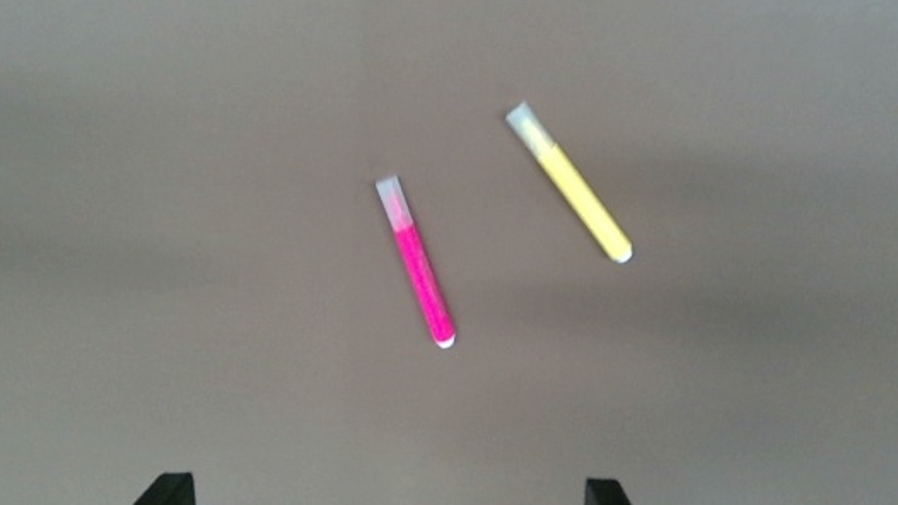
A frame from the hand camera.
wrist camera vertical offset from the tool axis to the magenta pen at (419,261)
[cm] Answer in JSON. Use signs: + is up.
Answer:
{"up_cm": 1.8}
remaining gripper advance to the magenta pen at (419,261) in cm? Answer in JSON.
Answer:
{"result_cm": 31.1}
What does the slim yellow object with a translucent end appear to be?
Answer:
A marker pen
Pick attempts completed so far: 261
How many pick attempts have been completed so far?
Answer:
261 pick attempts
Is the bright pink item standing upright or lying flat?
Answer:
It is lying flat on the surface.
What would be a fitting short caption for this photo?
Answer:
Two marker pens on a plain surface
